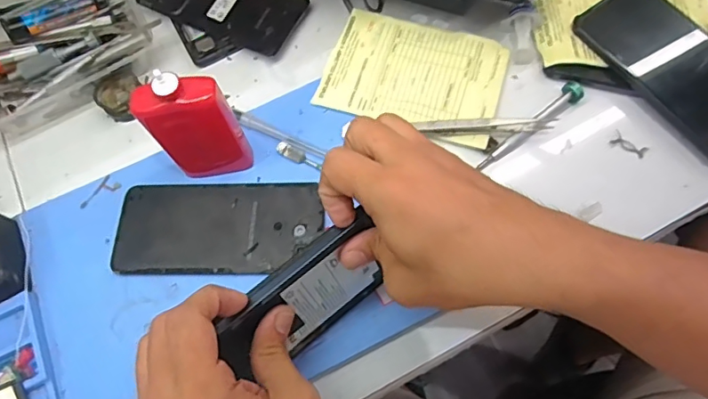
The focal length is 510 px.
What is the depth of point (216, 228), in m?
0.392
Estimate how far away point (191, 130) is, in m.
0.361
